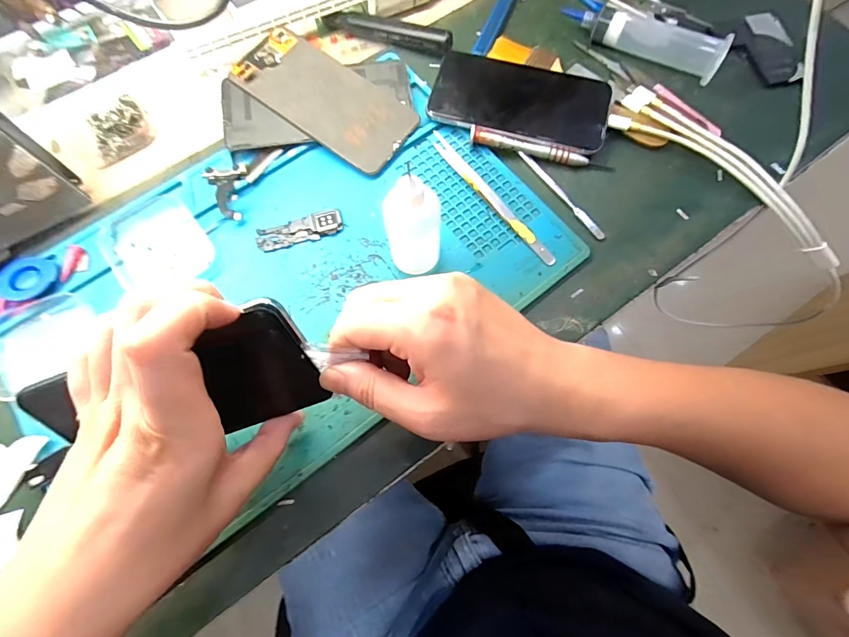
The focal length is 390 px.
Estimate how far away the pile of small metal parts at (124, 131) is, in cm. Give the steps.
Edges: (95, 140), (146, 115)
Real size across the line of sight ≈ 4.6 cm
Size in the image = √((146 - 95)² + (140 - 115)²) = 57 px
Distance = focal length × real size / size in the image = 390 × 4.6 / 57 = 31.5 cm
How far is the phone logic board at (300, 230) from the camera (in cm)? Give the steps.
Edges: (256, 241), (342, 220)
Real size across the line of sight ≈ 6.6 cm
Size in the image = √((342 - 256)² + (241 - 220)²) = 89 px
Distance = focal length × real size / size in the image = 390 × 6.6 / 89 = 28.9 cm
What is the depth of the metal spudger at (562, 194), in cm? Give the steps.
Edges: (521, 151), (604, 240)
Real size across the line of sight ≈ 9.3 cm
Size in the image = √((604 - 521)² + (240 - 151)²) = 122 px
Distance = focal length × real size / size in the image = 390 × 9.3 / 122 = 29.7 cm
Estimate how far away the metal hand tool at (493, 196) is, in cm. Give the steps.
Edges: (433, 135), (553, 264)
Real size across the line of sight ≈ 13.5 cm
Size in the image = √((553 - 433)² + (264 - 135)²) = 176 px
Distance = focal length × real size / size in the image = 390 × 13.5 / 176 = 29.9 cm
